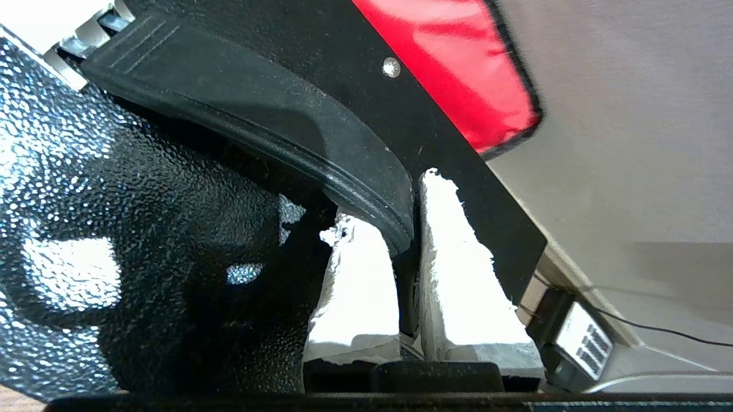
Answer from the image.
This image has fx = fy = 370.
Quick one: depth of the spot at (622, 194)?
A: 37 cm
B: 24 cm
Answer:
A: 37 cm
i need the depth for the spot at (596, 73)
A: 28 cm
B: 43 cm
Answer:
A: 28 cm
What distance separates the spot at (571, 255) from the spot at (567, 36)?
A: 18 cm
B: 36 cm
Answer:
B: 36 cm
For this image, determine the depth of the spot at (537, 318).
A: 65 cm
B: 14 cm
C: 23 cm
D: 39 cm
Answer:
A: 65 cm
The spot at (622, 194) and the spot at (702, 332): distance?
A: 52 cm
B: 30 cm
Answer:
B: 30 cm
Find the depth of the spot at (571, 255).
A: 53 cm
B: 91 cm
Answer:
A: 53 cm
